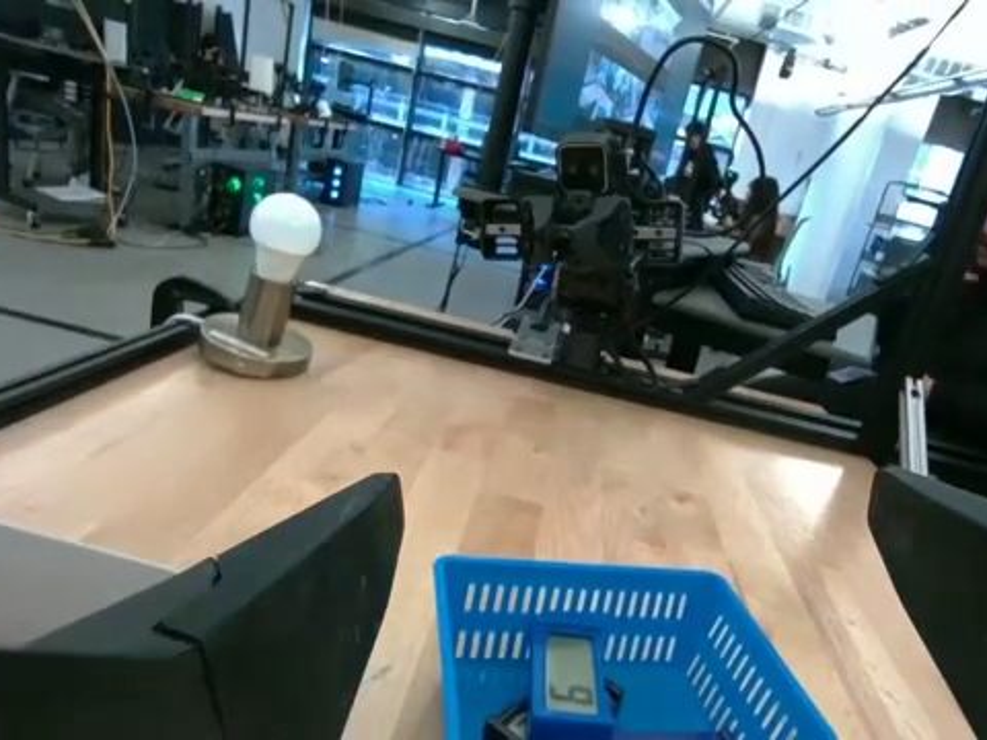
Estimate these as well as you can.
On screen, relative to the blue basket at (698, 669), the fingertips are higher.
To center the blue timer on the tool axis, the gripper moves 0.5 inches left and 6.7 inches down.
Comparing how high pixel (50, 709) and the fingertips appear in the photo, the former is lower.
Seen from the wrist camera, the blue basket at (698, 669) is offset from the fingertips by 2.1 inches right.
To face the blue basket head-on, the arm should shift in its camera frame down.
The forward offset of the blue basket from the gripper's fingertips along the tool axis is 6.9 inches.
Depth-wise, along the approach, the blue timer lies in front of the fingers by 4.9 inches.
